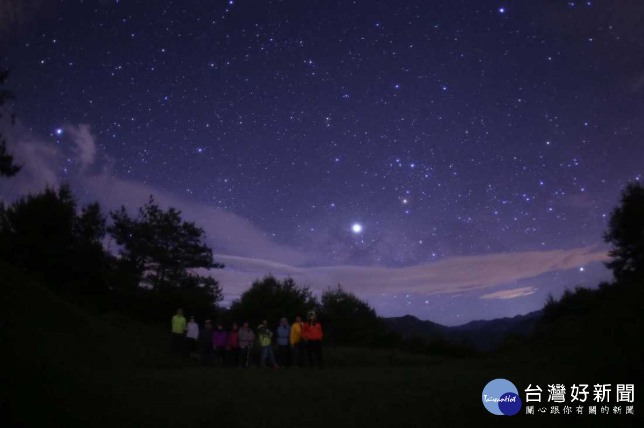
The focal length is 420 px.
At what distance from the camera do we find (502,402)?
7047mm

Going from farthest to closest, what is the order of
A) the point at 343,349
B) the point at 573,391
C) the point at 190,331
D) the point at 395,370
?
the point at 343,349 → the point at 190,331 → the point at 395,370 → the point at 573,391

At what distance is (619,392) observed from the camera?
7.05m

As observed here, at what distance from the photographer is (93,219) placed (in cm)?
4059

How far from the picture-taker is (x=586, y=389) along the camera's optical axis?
7.45m

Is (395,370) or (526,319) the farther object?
(526,319)

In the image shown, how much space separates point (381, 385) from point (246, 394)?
3071mm

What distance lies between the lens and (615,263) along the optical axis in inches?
1292

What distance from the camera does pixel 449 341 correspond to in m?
34.7

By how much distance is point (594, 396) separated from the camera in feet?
22.9

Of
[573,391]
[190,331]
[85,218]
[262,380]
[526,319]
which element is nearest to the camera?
[573,391]

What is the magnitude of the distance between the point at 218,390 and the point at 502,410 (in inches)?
215

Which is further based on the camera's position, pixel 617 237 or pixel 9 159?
pixel 617 237

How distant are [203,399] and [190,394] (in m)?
0.50

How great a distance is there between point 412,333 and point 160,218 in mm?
26803

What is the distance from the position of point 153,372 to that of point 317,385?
16.6 ft

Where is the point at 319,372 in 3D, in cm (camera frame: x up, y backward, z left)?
(-474, -1248, 7)

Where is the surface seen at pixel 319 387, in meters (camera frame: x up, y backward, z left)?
(-3.79, -9.09, 0.05)

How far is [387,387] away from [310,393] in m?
1.80

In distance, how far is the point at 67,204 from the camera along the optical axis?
3662 cm

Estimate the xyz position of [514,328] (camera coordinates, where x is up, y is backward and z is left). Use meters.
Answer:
(-10.73, -39.12, -18.07)

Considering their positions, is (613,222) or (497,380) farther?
(613,222)

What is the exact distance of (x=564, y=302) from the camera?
33.4 meters
